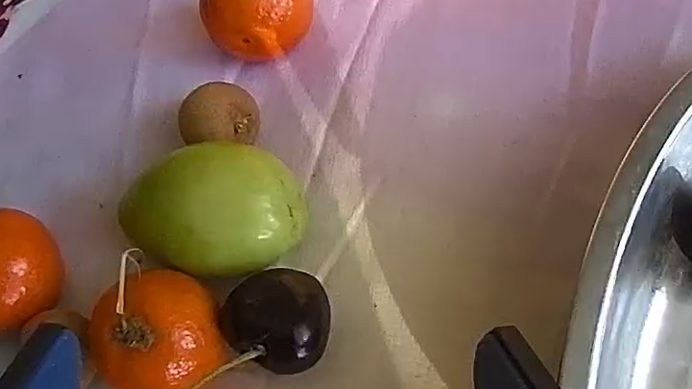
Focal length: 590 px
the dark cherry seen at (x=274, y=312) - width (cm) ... 2.8
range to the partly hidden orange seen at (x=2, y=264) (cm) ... 15.9
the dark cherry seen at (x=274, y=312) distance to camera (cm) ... 14.4
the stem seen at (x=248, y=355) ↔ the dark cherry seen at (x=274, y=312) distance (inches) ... 0.5
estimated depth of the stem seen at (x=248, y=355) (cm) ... 14.2
